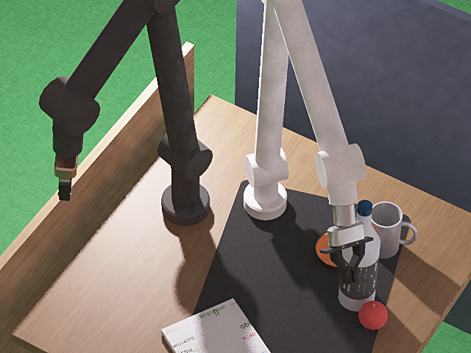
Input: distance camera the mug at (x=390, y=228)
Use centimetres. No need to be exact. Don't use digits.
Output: Four hundred thirty-three centimetres
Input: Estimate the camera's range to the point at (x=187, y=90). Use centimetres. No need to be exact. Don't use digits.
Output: Four hundred sixteen centimetres
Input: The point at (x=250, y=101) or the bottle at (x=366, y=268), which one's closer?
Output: The bottle at (x=366, y=268)
